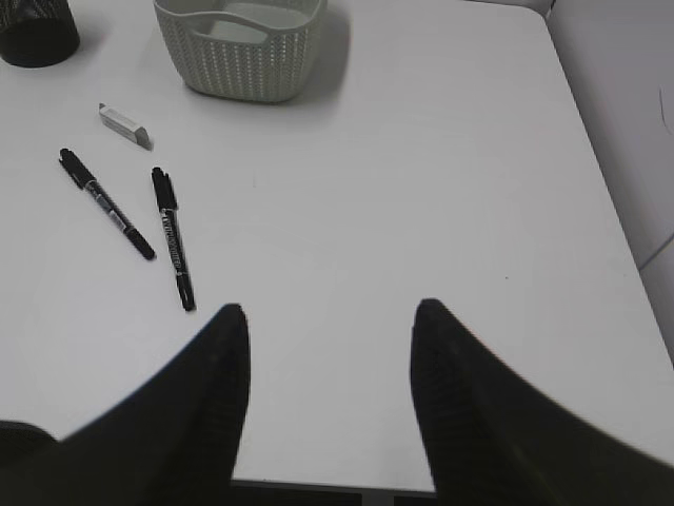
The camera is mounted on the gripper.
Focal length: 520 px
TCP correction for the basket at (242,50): Left by 2.8 inches; up by 1.3 inches
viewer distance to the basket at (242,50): 17.7 inches
